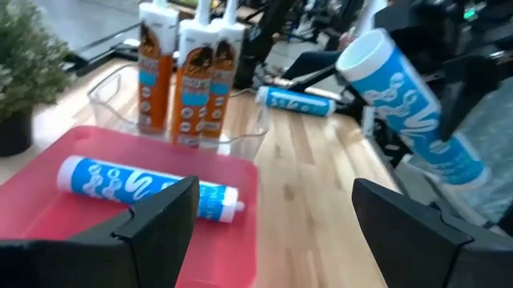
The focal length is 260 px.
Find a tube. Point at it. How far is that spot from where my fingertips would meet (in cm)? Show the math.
Where the fingertips would meet: at (282, 191), depth ≈ 11.0 cm
Tube: at (159, 17), depth ≈ 34.3 cm
Forward = object depth - fingertip depth = 34.3 - 11.0 = 23.3 cm
Right of the fingertips ≈ -14.2 cm
Down from the fingertips ≈ -19.1 cm
Total distance = √(forward² + right² + down²) = √(23.3² + (-14.2)² + (-19.1)²) = 33.3 cm
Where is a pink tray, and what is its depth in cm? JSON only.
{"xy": [43, 213], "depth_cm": 30.6}
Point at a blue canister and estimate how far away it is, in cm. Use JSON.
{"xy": [374, 66], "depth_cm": 23.1}
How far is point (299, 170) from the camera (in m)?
0.53
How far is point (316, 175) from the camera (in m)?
0.53
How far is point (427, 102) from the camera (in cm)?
25.1
